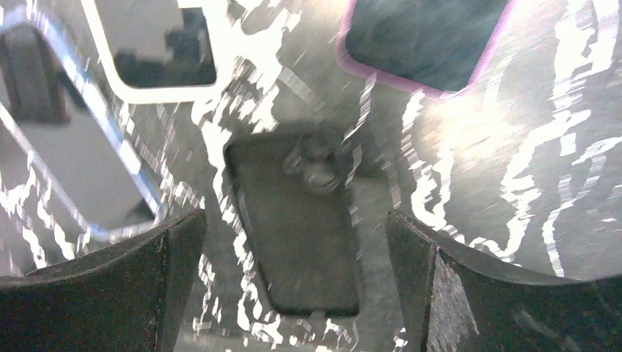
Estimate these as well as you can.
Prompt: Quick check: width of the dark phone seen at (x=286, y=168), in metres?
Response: 0.076 m

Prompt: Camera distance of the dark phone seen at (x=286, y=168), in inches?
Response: 8.1 in

